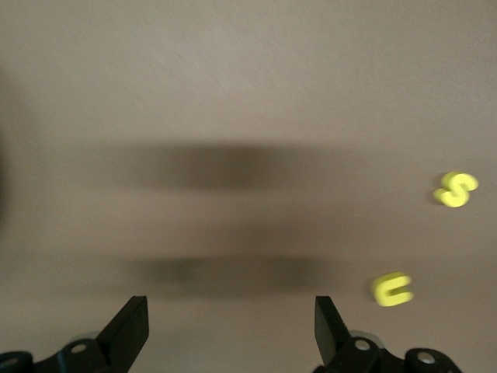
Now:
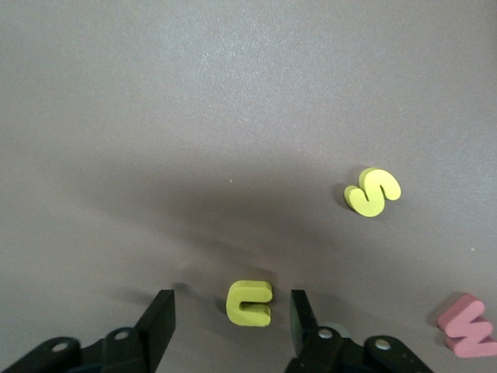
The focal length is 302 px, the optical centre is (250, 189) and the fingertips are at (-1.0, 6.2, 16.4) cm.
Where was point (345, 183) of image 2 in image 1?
[434, 187]
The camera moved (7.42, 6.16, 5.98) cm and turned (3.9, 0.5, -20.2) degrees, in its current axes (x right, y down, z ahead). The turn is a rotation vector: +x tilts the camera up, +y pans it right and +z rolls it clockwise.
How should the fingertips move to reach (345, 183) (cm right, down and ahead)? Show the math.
Same point in image 1: (434, 187)
Lens distortion: small
With the camera's turn undone = (434, 187) rotated by (-3.9, -0.5, 20.2) degrees = (418, 271)
Shift in y = 271 - 183 = 88 px
Pixels from centre = 271 - 189 = 82 px
Depth = (focal length * move down - pixels from centre * move ahead) / shift = (302 * 6.16 - 82 * 5.98) / 88 = (1860.32 - 490.36) / 88 = 1369.96 / 88 = 15.6 cm
Right of the camera = (x - centre x) * depth / focal length = (345 - 250) * 15.6 / 302 = 4.9 cm
Down from the camera = (y - centre y) * depth / focal length = (183 - 189) * 15.6 / 302 = -0.3 cm
Offset = (right, down, depth) - fingertips = (4.9, -0.3, 15.6) - (-1.0, 6.2, 16.4) = (5.9, -6.5, -0.8) cm
Would closing now pinch that exact spot? no
